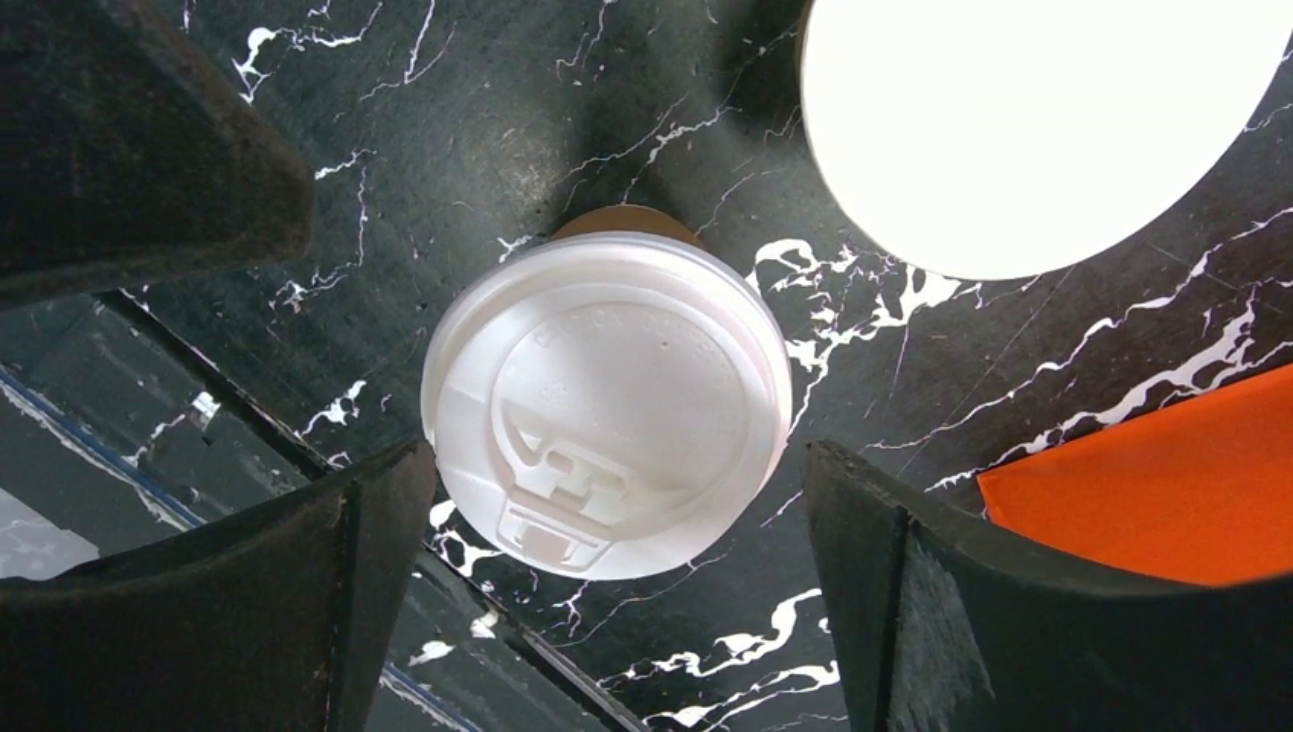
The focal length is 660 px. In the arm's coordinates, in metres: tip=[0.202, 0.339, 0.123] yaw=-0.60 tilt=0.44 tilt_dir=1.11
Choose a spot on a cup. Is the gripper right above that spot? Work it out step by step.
Cup: at (607, 366)
Going straight down, the gripper lands at: (615, 439)
Error right in the picture ≈ -0.001 m
Error up in the picture ≈ 0.019 m
Picture right, in the arm's axes = (cos(yaw), sin(yaw)) = (cos(-0.60), sin(-0.60)) = (0.825, -0.565)
Picture up, in the arm's axes = (-sin(yaw), cos(yaw)) = (0.565, 0.825)
Move = error right · picture right + error up · picture up = -0.001 · (0.825, -0.565) + 0.019 · (0.565, 0.825) = (0.010, 0.016) m
Target = tip + move = (0.202, 0.339) + (0.010, 0.016) = (0.212, 0.355) m
Distance to move = √(0.010² + 0.016²) = 0.019 m
Lined up (within 0.02 m)? 0.019 < 0.02, so yes
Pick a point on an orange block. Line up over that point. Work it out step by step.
Orange block: at (1161, 496)
Going straight down, the gripper lands at: (615, 439)
Error right in the picture ≈ 0.184 m
Error up in the picture ≈ -0.057 m
Picture right, in the arm's axes = (cos(yaw), sin(yaw)) = (cos(-0.60), sin(-0.60)) = (0.825, -0.565)
Picture up, in the arm's axes = (-sin(yaw), cos(yaw)) = (0.565, 0.825)
Move = error right · picture right + error up · picture up = 0.184 · (0.825, -0.565) + (-0.057) · (0.565, 0.825) = (0.120, -0.151) m
Target = tip + move = (0.202, 0.339) + (0.120, -0.151) = (0.322, 0.188) m
Distance to move = √(0.120² + (-0.151)²) = 0.193 m
Lined up to begin with (within 0.02 m)? 0.193 ≥ 0.02, so no
